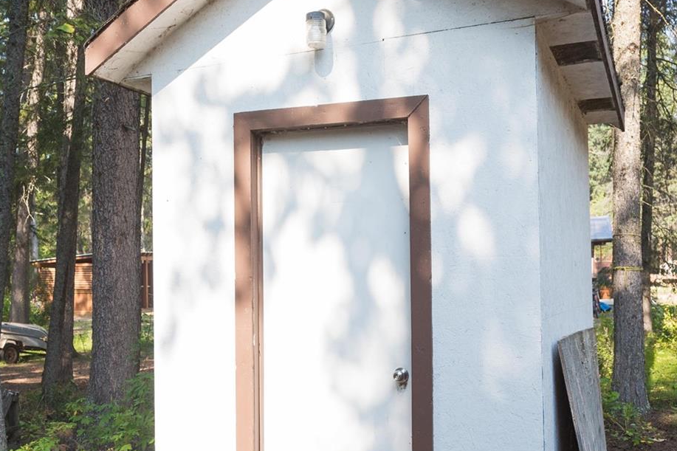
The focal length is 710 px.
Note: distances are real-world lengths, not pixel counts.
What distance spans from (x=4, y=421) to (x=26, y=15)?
24.7ft

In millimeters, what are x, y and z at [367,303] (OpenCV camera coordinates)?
(166, 469, 4234)

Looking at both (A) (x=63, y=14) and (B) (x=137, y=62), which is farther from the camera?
(A) (x=63, y=14)

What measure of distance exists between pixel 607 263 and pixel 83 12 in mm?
30134

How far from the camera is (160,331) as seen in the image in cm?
456

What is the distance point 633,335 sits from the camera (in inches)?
369

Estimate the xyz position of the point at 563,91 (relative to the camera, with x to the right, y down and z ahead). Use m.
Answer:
(1.57, -0.93, 5.10)

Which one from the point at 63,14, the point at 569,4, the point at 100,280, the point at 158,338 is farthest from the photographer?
the point at 63,14

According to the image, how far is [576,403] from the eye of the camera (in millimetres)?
4214

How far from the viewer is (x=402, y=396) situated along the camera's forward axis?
4.11m

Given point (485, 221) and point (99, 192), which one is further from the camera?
point (99, 192)

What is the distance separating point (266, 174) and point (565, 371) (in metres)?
2.13

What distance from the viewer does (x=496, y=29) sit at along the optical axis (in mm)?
3993

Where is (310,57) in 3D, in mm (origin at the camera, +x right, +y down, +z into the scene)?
(-177, -1020, 4360)

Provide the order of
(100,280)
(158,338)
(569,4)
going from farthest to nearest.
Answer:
(100,280) → (158,338) → (569,4)

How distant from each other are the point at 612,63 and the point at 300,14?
2.17 m

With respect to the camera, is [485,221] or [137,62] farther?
[137,62]

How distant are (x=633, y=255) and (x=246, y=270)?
262 inches

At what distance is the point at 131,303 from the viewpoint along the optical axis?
852cm

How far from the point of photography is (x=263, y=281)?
4.44m

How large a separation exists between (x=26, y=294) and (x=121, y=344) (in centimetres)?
1364

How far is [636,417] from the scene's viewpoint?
29.0ft

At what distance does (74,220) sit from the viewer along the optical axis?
1225 centimetres
